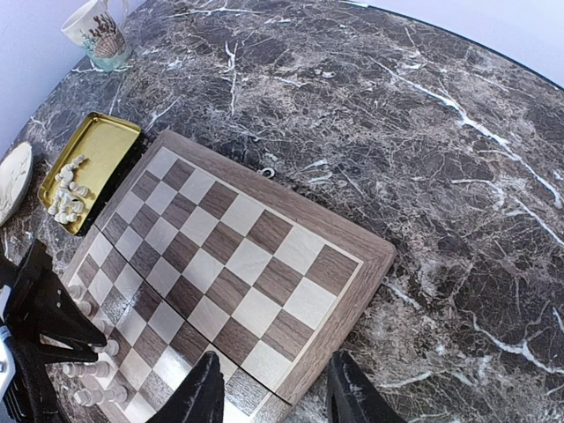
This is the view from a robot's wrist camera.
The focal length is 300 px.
Query: What's the distance from my viewpoint to the point at 309,94?
a: 8 cm b: 33 cm c: 17 cm
Result: b: 33 cm
Query: What's the distance from my viewpoint to the point at 399,17?
a: 58 cm b: 35 cm c: 22 cm d: 13 cm
Result: b: 35 cm
Query: What's the distance from my viewpoint to the point at 440,308?
a: 41 cm b: 80 cm c: 156 cm d: 21 cm
Result: d: 21 cm
Query: What's the distance from my viewpoint to the point at 43,99?
a: 127 cm b: 60 cm
Result: b: 60 cm
Query: What's the distance from my viewpoint to the point at 181,321?
a: 24 cm b: 14 cm
Result: a: 24 cm
Query: What's the distance from my viewpoint to the point at 115,359?
a: 24 cm b: 41 cm c: 14 cm d: 8 cm
Result: a: 24 cm
